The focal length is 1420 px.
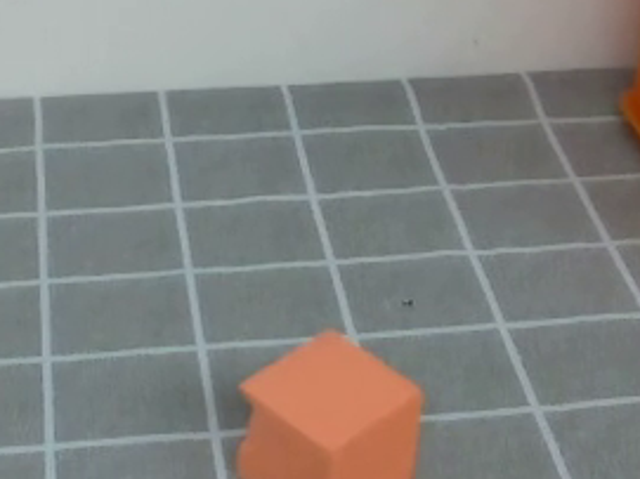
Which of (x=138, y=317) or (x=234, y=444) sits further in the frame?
(x=138, y=317)

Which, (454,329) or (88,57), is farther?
(88,57)

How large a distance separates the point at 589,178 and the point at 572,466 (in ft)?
0.522

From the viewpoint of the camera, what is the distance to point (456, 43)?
603mm

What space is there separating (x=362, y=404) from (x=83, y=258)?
149mm

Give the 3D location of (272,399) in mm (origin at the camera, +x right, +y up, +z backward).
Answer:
(-13, -44, -389)

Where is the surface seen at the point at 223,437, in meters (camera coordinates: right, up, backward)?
(-0.029, -0.060, -0.428)

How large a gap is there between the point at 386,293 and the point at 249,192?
7.7 cm

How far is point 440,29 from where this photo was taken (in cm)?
59.8

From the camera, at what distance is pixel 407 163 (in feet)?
1.824

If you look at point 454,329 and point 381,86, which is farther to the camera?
point 381,86

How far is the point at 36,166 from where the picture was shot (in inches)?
21.46

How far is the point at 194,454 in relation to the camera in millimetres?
421

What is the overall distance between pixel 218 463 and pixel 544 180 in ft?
0.643

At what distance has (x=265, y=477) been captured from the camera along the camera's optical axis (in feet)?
1.325

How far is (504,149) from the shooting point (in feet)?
1.864

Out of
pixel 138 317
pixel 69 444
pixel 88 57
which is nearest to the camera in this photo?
pixel 69 444

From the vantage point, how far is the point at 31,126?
1.860ft

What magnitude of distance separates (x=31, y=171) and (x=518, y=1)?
0.209 meters

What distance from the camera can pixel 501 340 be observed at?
47.2 cm

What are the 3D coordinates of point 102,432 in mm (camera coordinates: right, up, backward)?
(-66, -59, -427)

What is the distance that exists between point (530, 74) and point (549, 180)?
3.16 inches

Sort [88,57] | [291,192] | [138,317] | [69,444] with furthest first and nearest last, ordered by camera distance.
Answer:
[88,57], [291,192], [138,317], [69,444]
